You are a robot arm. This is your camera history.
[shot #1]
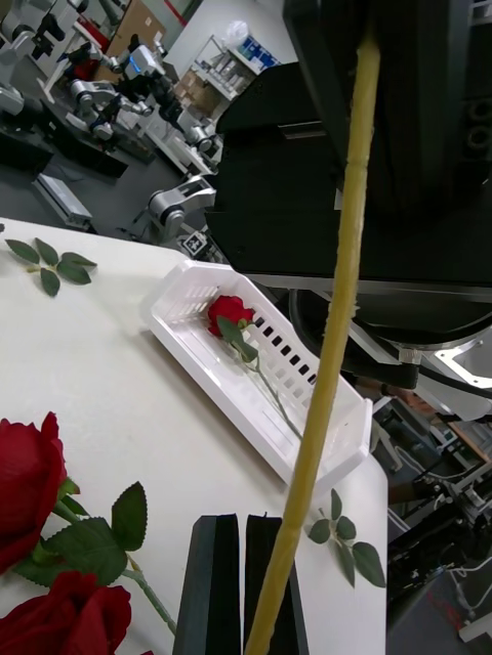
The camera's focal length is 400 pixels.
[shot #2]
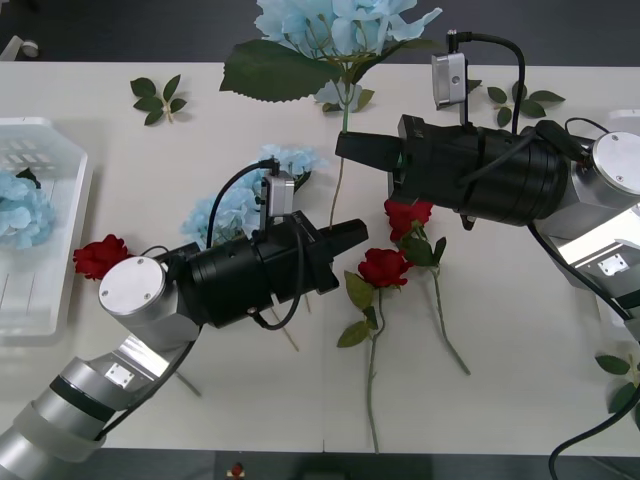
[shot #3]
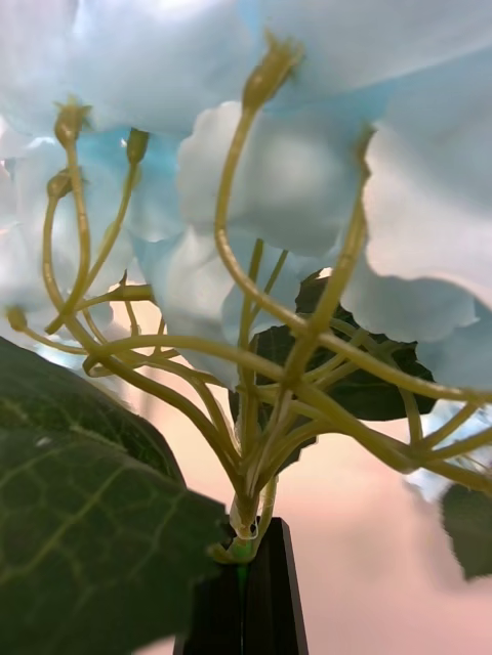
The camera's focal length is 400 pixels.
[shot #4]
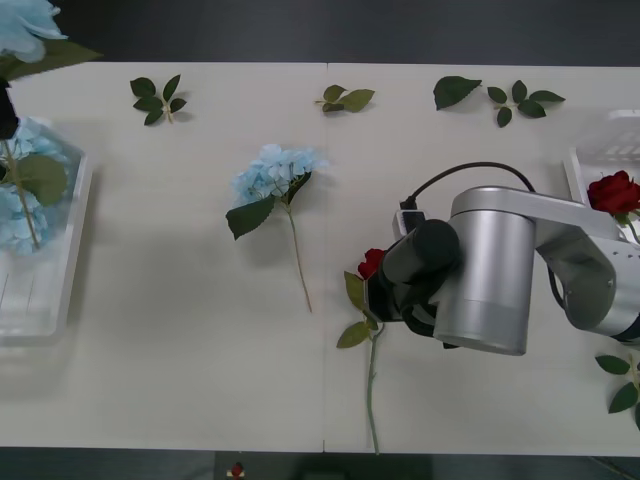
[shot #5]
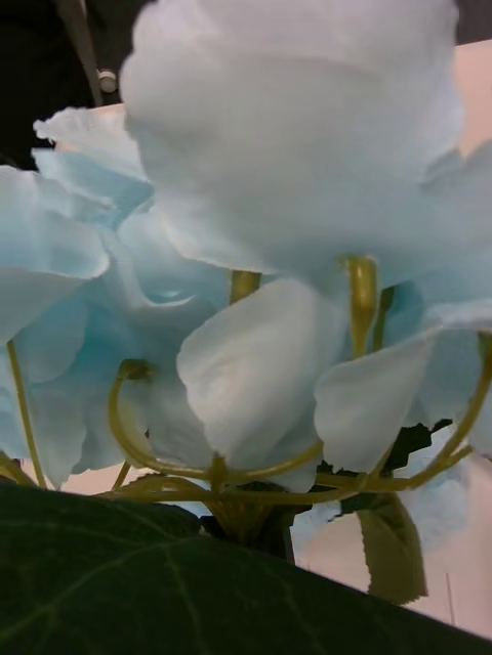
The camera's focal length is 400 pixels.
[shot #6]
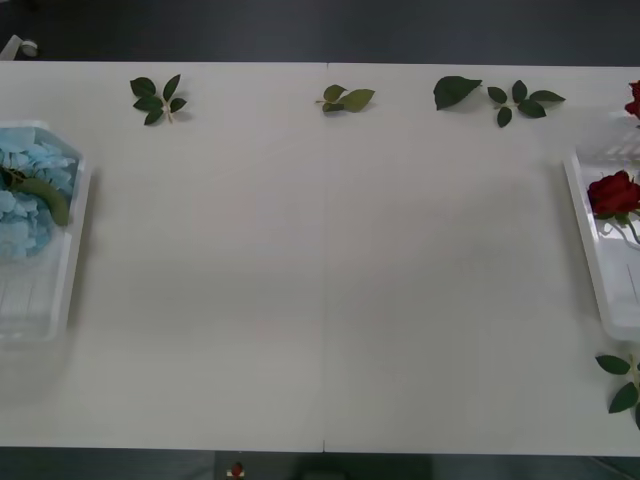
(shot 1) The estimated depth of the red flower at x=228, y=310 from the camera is 727 mm.
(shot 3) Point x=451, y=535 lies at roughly 390 mm from the camera.
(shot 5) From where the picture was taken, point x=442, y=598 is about 309 mm away.
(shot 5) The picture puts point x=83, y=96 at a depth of 801 mm.
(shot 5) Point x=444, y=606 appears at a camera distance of 308 mm.
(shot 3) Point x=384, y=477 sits 399 mm from the camera.
